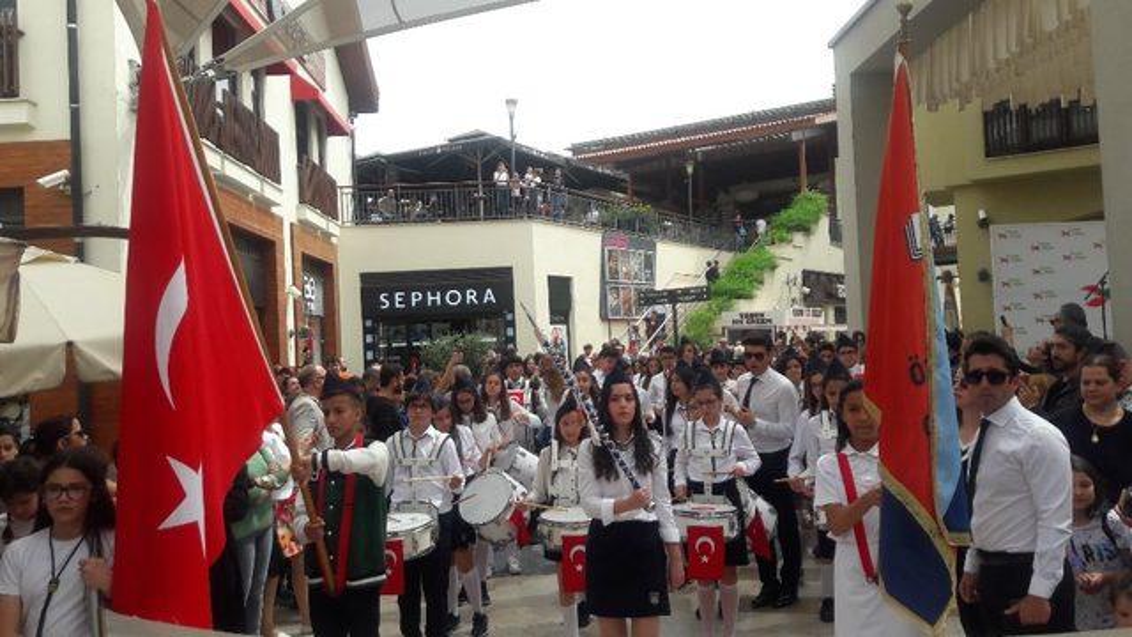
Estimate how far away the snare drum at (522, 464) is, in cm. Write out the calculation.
Endpoints: (510, 444), (528, 490)
Real size: about 43.4 cm
Apparent size = sqrt((528 - 510)^2 + (490 - 444)^2) = 49 px
Focal length: about 1070 px
Depth = focal length * real size / apparent size = 1070 * 43.4 / 49 = 947.7 cm
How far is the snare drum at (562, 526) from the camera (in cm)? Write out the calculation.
Endpoints: (537, 528), (587, 528)
Real size: about 31.1 cm
Apparent size = 587 - 537 = 50 px
Depth = focal length * real size / apparent size = 1070 * 31.1 / 50 = 665.5 cm
